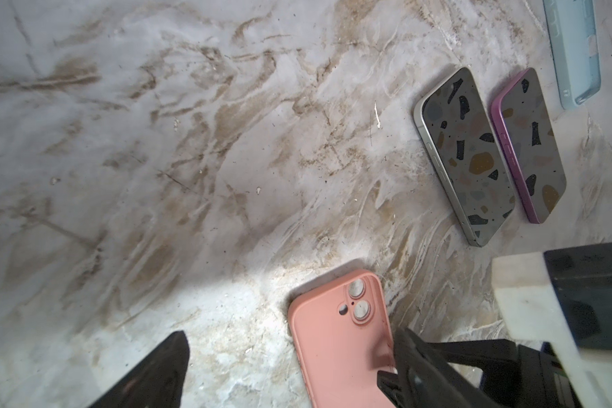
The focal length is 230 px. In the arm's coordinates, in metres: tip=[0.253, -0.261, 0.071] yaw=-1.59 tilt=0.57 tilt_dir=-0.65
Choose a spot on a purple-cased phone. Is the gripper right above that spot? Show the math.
Purple-cased phone: at (520, 114)
Where the gripper would land: (256, 294)
Error right in the image ≈ 0.259 m
Error up in the image ≈ 0.141 m
Image right, in the arm's axes = (cos(yaw), sin(yaw)) = (cos(-1.59), sin(-1.59)) = (-0.019, -1.000)
Image up, in the arm's axes = (-sin(yaw), cos(yaw)) = (1.000, -0.019)
Move = error right * image right + error up * image up = 0.259 * (-0.019, -1.000) + 0.141 * (1.000, -0.019) = (0.136, -0.262) m
Target = tip + move = (0.253, -0.261) + (0.136, -0.262) = (0.389, -0.523) m
Distance to move = sqrt(0.136^2 + (-0.262)^2) = 0.295 m
Lined up (within 0.02 m)? 0.295 >= 0.02, so no
